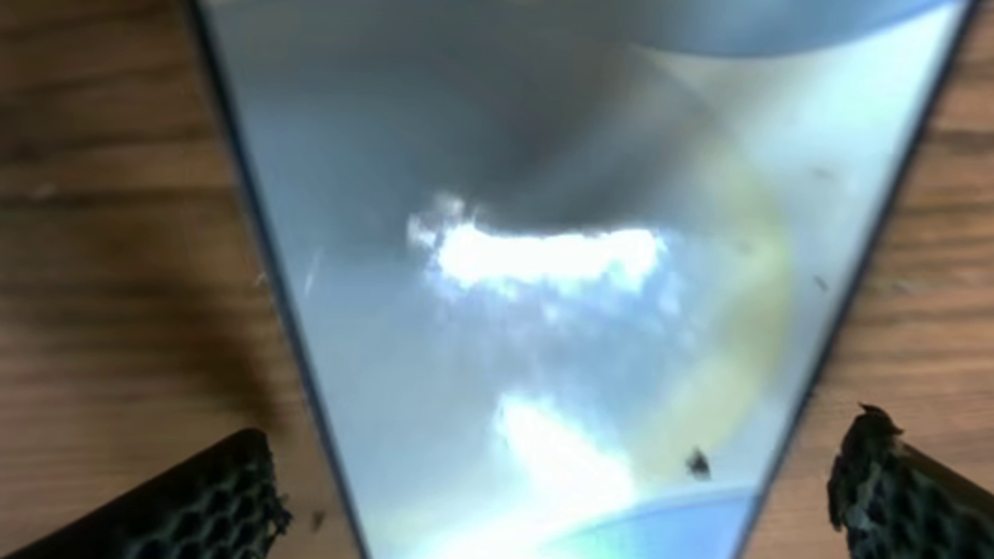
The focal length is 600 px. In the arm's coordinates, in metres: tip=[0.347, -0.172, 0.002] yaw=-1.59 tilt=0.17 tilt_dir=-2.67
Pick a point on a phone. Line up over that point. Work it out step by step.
Phone: at (571, 113)
Spot straight below the gripper: (531, 455)
Error right in the picture ≈ 0.003 m
Error up in the picture ≈ 0.058 m
Picture right, in the arm's axes = (cos(yaw), sin(yaw)) = (cos(-1.59), sin(-1.59)) = (-0.019, -1.000)
Picture up, in the arm's axes = (-sin(yaw), cos(yaw)) = (1.000, -0.019)
Move = error right * picture right + error up * picture up = 0.003 * (-0.019, -1.000) + 0.058 * (1.000, -0.019) = (0.058, -0.004) m
Target = tip + move = (0.347, -0.172) + (0.058, -0.004) = (0.405, -0.176) m
Length of the move = sqrt(0.058^2 + (-0.004)^2) = 0.058 m
Lined up already (within 0.02 m)? 0.058 >= 0.02, so no
